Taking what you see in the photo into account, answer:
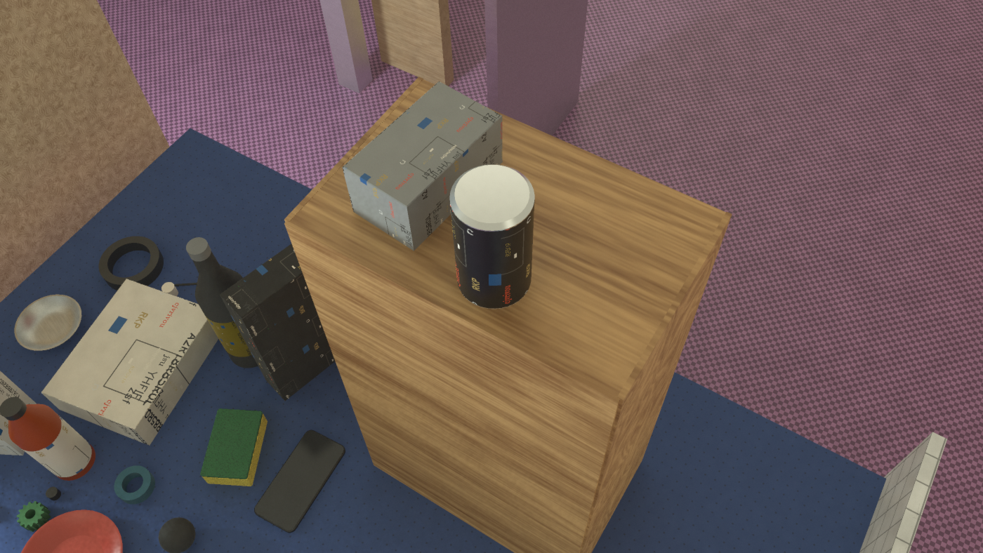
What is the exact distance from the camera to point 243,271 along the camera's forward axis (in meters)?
1.515

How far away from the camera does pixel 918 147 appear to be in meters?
2.773

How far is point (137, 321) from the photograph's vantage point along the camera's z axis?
1385 millimetres

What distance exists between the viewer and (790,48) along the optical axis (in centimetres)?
304.5

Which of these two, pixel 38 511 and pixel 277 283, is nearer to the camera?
pixel 277 283

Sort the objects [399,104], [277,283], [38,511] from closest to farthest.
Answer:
1. [399,104]
2. [277,283]
3. [38,511]

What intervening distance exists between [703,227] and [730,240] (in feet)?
6.173

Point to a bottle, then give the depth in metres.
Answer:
[48,438], 1.198 metres

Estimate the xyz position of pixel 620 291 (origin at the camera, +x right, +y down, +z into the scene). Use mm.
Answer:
(114, 13, 738)

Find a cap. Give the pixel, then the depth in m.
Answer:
(53, 493), 1.278 m

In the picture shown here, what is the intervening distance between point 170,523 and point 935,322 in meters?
2.123

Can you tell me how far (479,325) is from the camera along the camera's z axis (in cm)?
72.1

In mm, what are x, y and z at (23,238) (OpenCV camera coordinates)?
(-916, -75, 1636)

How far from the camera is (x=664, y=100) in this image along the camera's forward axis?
2909 mm

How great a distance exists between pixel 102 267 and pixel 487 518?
84.3 cm

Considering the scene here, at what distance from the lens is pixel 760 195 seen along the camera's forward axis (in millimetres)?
2671

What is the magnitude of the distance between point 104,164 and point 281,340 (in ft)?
2.491

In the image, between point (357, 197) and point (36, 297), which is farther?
point (36, 297)

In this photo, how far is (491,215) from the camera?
0.633 m
